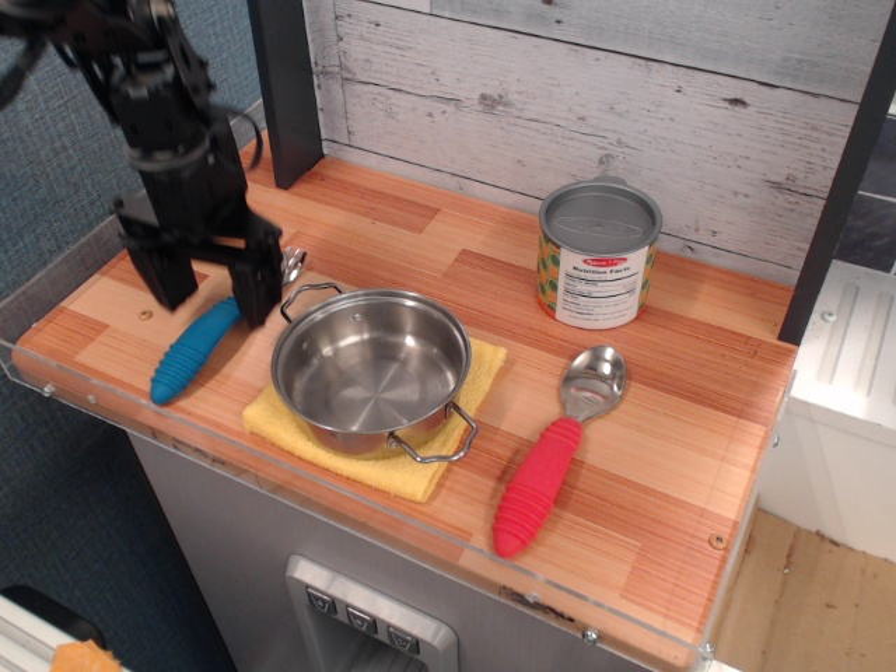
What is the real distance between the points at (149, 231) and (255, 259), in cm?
6.9
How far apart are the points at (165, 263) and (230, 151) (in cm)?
8.2
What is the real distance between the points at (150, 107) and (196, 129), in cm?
3.4
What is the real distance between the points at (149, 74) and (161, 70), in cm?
0.6
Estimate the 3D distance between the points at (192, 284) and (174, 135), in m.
0.126
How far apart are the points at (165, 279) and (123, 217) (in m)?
0.042
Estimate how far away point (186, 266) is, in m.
0.494
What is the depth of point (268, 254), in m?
0.447
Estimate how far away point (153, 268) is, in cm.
46.5
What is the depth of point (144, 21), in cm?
33.5
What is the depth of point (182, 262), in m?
0.490
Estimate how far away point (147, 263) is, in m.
0.462
